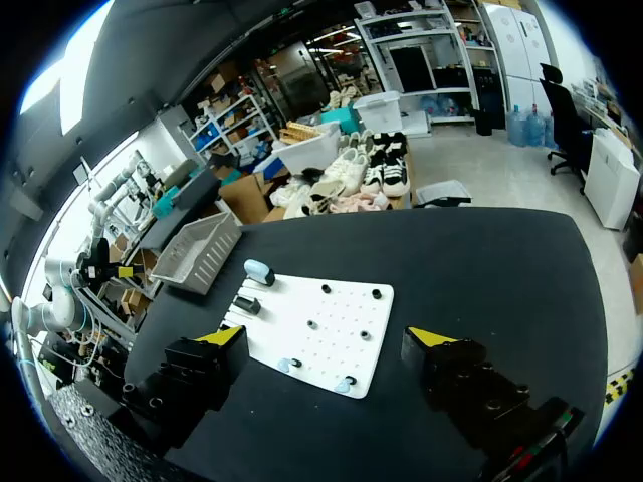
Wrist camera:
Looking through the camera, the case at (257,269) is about 13.6 in away.
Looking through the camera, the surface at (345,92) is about 49.6 in away.
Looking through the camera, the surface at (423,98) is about 82.7 in away.
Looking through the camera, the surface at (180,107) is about 130.8 in away.
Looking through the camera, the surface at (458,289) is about 9.6 in away.
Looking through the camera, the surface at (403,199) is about 32.3 in away.
